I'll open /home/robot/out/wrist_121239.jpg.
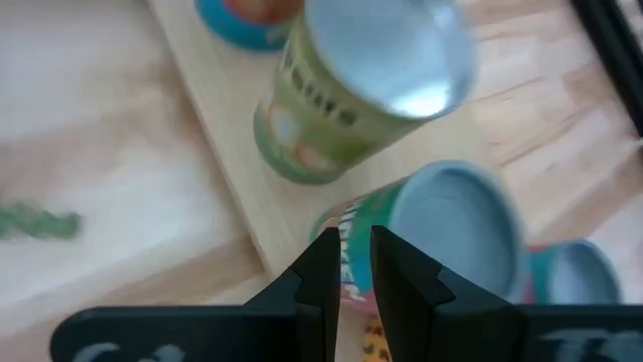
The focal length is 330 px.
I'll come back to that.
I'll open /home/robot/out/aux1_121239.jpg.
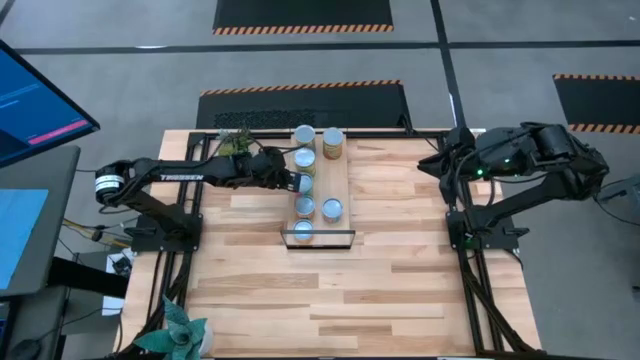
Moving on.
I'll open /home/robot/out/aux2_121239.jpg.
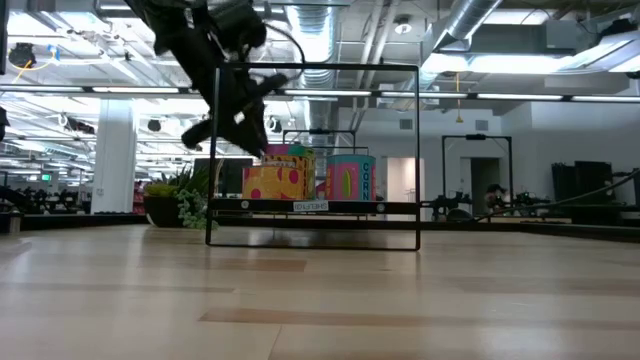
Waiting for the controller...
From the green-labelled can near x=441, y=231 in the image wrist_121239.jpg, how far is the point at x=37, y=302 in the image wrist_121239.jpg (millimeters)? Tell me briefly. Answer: That's roughly 206 millimeters.
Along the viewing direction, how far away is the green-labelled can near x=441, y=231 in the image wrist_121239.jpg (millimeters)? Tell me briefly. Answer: I'd estimate 131 millimeters.
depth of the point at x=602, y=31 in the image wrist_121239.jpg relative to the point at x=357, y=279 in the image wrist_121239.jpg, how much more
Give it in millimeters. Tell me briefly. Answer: I'd say 317 millimeters.
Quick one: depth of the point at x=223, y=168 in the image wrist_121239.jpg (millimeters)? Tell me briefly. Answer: Roughly 181 millimeters from the viewpoint.
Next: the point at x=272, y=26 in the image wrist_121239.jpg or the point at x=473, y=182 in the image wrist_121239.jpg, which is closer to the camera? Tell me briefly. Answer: The point at x=473, y=182 in the image wrist_121239.jpg is nearer.
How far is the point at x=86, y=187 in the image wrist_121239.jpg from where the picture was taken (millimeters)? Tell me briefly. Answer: The point at x=86, y=187 in the image wrist_121239.jpg sits about 189 millimeters away.
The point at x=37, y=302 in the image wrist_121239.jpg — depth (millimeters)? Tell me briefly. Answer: Close to 169 millimeters.
